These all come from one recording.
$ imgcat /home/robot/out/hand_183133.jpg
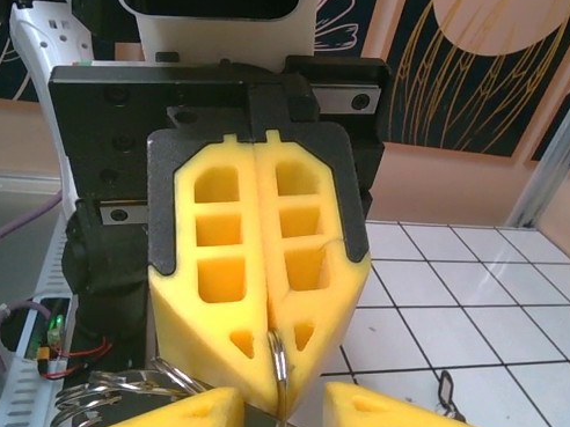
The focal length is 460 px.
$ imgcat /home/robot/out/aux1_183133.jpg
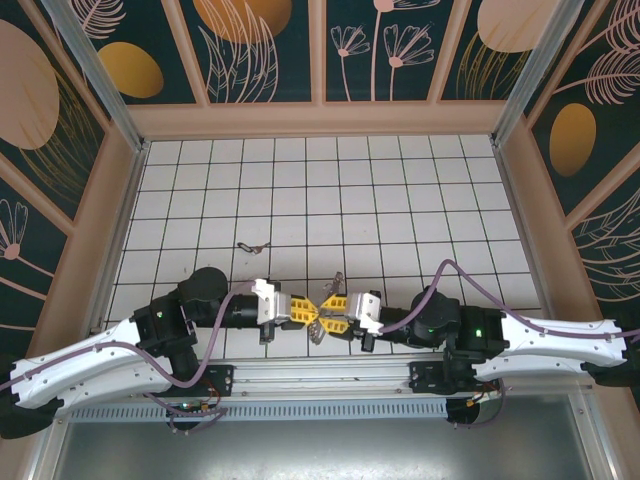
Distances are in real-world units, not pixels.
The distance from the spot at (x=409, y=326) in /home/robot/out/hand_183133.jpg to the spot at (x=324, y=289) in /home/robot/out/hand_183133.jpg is 50.1 centimeters.
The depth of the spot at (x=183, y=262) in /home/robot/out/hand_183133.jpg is 9.8 centimeters.
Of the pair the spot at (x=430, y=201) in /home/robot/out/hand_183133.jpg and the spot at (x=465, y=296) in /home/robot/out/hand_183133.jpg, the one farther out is the spot at (x=430, y=201) in /home/robot/out/hand_183133.jpg.
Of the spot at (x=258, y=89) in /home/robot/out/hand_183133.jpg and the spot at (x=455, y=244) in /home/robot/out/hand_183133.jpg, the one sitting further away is the spot at (x=455, y=244) in /home/robot/out/hand_183133.jpg.
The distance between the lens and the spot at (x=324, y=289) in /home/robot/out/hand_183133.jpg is 10.1 centimeters.
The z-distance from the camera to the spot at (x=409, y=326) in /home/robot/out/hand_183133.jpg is 56.4 centimeters.
